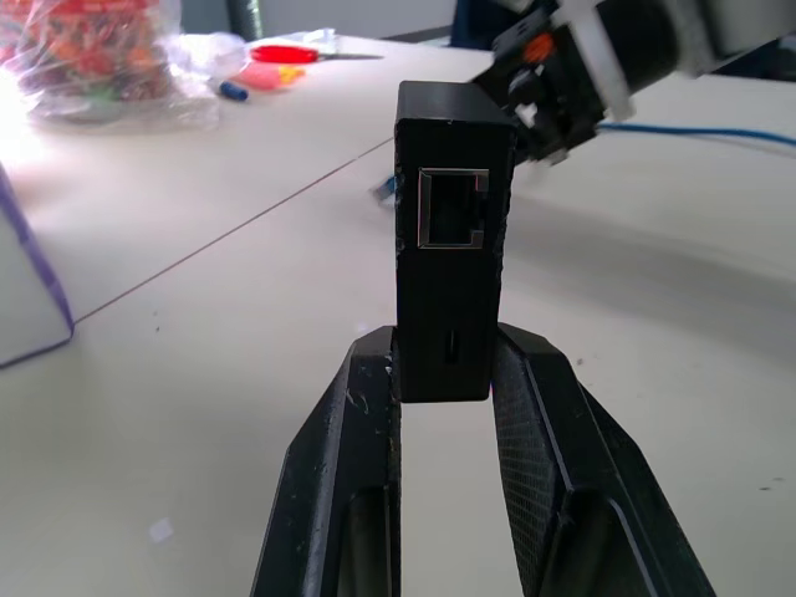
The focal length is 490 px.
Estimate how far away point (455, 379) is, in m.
0.10
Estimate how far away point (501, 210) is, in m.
0.09
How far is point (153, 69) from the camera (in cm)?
37.5
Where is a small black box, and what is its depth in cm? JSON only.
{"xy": [454, 137], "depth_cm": 8.1}
